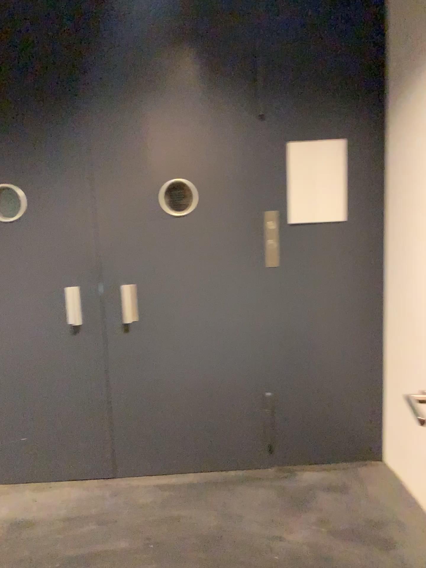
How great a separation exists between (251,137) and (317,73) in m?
0.43

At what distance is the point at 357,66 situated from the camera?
223cm

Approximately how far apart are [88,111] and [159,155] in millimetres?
389

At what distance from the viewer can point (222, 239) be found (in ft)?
7.79

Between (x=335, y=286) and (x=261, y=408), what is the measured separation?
29.7 inches

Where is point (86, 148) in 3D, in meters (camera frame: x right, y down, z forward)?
(-0.61, -0.64, 2.27)

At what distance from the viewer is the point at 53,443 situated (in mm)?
2504

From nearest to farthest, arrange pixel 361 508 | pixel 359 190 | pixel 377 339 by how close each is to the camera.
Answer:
pixel 361 508 < pixel 359 190 < pixel 377 339

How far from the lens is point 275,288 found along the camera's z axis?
243 centimetres

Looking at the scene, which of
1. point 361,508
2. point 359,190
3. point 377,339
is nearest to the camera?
point 361,508

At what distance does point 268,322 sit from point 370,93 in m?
1.21

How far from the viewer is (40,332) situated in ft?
7.87

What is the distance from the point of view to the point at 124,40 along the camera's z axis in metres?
2.19

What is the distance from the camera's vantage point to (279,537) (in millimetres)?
2041

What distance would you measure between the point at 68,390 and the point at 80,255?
71 cm

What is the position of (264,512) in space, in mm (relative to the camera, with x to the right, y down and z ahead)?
(232, 1066, 2189)

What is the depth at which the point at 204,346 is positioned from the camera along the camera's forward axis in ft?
8.06

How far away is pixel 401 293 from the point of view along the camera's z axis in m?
2.26

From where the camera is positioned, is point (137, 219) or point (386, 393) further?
point (386, 393)

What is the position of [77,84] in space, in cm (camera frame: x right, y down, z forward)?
(-64, -93, 221)

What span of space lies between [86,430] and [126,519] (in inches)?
19.9

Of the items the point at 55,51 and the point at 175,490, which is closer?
the point at 55,51

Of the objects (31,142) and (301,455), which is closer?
(31,142)
